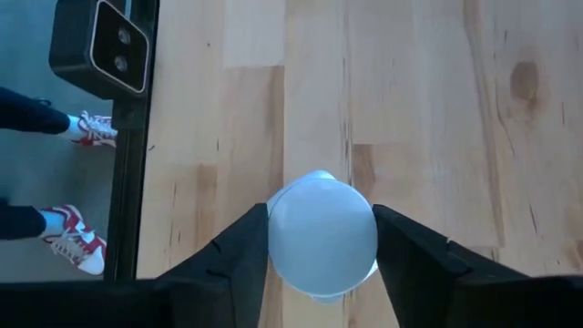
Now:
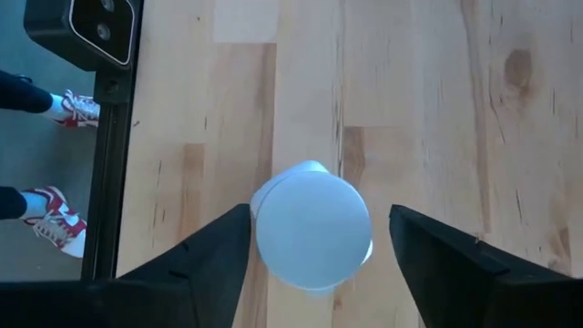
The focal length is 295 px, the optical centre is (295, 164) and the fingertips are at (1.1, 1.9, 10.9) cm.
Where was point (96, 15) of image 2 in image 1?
[114, 49]
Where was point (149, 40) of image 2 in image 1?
[162, 67]
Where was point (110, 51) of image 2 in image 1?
[127, 81]
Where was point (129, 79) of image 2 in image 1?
[145, 106]
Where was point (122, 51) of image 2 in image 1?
[138, 80]
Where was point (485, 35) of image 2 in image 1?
[490, 51]
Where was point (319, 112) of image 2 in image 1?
[327, 131]
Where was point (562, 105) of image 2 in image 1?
[571, 116]
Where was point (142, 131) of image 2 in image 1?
[158, 154]
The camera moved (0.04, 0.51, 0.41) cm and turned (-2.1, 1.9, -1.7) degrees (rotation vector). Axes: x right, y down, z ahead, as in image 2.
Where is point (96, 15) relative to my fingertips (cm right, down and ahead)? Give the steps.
Match in image 1: (114, 49)
Lens distortion: small
Without the rotation = (114, 49) rotated by (2.1, -1.9, 1.7) degrees = (101, 28)
Parallax in y = 28 - 15 = 13 px
Pixels from centre = 28 - 164 = -136 px
Depth = (focal length · move down - pixels from centre · move ahead) / parallax = (295 · 0.51 - (-136) · 0.41) / 13 = (150.45 - (-55.76)) / 13 = 206.21 / 13 = 15.9 cm
Right of the camera ≈ -10.9 cm
Down from the camera ≈ -8.2 cm
Offset = (right, down, depth) - fingertips = (-10.9, -8.2, 15.9) - (1.1, 1.9, 10.9) = (-12.0, -10.1, 5.0) cm
Between the fingers? no
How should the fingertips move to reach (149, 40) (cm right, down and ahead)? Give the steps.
Match in image 1: (162, 67)
Lens distortion: small
Without the rotation = (162, 67) rotated by (2.1, -1.9, 1.7) degrees = (151, 49)
Parallax in y = 49 - 40 = 9 px, too small to triangulate
Depth by eye ≈ 20.0 cm
Right of the camera = (x - centre x) · depth / focal length = (149 - 295) · 20.0 / 295 = -9.9 cm
Down from the camera = (y - centre y) · depth / focal length = (40 - 164) · 20.0 / 295 = -8.4 cm
Offset = (right, down, depth) - fingertips = (-9.9, -8.4, 20.0) - (1.1, 1.9, 10.9) = (-11.0, -10.3, 9.1) cm
Between the fingers? no
